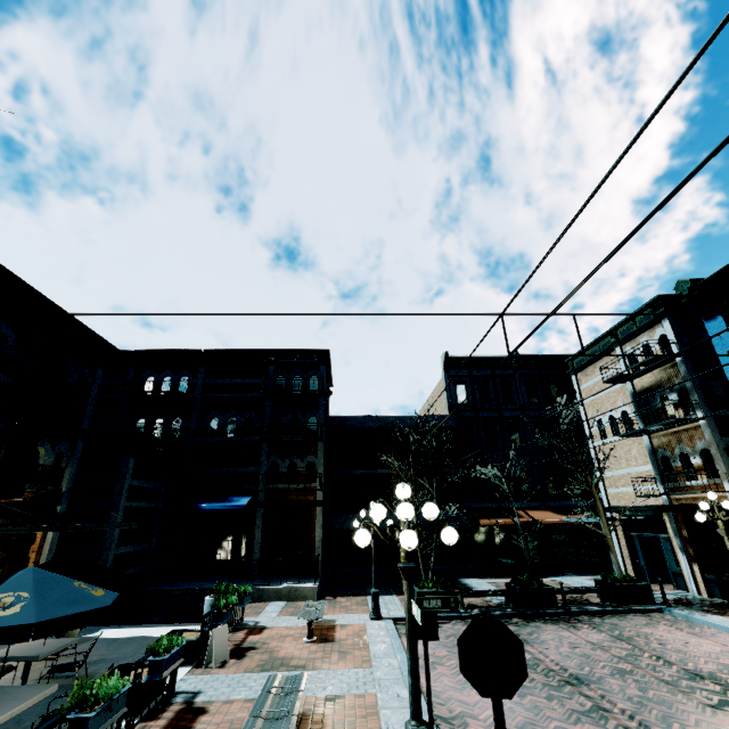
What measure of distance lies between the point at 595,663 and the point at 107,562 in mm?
15422

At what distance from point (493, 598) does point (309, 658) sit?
903 centimetres

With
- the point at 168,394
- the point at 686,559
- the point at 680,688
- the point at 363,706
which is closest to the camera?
the point at 363,706

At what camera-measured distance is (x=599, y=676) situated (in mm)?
8078

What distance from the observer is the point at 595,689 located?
7465mm

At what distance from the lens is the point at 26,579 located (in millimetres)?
5766

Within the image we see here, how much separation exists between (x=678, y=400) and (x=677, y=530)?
18.7ft

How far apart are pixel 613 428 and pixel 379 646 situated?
1656cm

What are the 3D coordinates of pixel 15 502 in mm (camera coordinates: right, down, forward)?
(-10311, 4088, 10766)

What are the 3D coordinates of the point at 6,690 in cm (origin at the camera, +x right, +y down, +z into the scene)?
(-567, 517, 577)

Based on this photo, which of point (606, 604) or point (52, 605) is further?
point (606, 604)

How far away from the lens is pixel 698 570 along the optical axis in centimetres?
1455

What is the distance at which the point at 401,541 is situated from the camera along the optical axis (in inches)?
184

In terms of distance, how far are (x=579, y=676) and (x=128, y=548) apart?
15652 millimetres

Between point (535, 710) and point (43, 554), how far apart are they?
47.0 feet

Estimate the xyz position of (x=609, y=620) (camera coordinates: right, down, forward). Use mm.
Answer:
(8150, 8490, 12102)

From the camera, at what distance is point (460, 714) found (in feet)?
21.9

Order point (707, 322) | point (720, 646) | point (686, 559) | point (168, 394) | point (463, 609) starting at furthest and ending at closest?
point (168, 394), point (686, 559), point (707, 322), point (463, 609), point (720, 646)

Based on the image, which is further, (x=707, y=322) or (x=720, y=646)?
(x=707, y=322)

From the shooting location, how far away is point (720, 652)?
925 centimetres

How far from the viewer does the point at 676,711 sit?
6613 mm

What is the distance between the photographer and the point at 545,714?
660 centimetres

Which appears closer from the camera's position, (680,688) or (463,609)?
(680,688)
